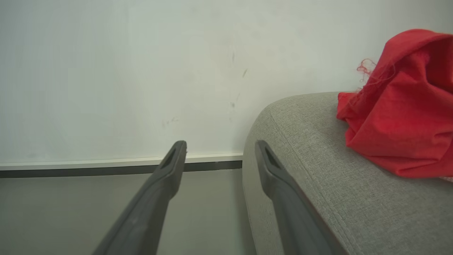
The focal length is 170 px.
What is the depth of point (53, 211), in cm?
48.2
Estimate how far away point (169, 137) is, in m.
0.535
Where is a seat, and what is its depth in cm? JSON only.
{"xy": [319, 183], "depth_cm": 17.8}
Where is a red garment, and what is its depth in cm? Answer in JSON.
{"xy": [399, 117], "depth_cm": 13.7}
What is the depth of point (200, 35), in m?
0.387
